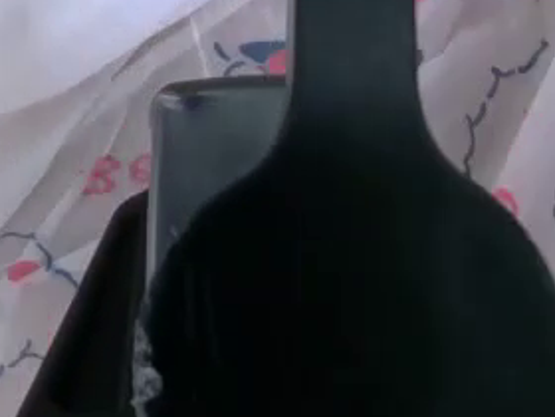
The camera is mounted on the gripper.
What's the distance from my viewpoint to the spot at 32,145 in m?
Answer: 0.232 m
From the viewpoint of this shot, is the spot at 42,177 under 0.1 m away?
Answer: no
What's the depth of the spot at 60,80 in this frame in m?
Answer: 0.233 m
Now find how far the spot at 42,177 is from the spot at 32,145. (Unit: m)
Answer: 0.012 m
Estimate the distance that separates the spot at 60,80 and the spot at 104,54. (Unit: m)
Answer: 0.019 m
